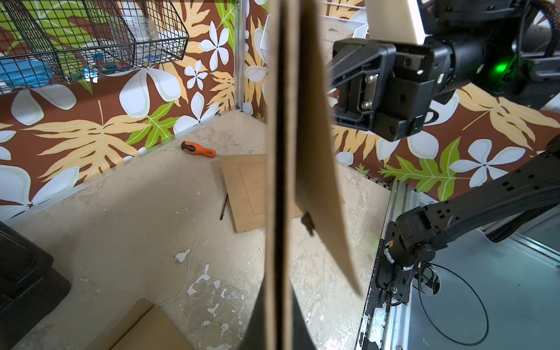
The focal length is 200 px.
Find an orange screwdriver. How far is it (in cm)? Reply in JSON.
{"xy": [191, 147], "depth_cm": 62.7}
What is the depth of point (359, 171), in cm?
79.0
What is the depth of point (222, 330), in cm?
35.3
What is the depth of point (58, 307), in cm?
33.8
